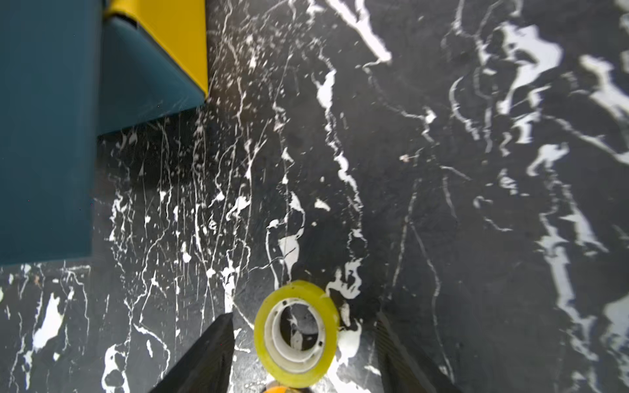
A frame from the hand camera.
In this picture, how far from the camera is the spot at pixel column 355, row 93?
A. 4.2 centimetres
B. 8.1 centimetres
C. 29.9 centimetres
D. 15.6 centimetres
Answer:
D. 15.6 centimetres
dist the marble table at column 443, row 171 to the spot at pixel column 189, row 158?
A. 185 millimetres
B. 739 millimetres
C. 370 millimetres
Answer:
A. 185 millimetres
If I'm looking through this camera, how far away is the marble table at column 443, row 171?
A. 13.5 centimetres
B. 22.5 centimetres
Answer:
A. 13.5 centimetres
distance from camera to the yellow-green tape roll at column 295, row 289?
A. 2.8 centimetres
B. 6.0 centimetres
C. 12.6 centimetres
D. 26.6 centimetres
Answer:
C. 12.6 centimetres
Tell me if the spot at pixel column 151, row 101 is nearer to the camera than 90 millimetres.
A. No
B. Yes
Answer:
A. No
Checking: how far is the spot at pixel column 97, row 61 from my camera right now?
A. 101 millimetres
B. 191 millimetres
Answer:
A. 101 millimetres
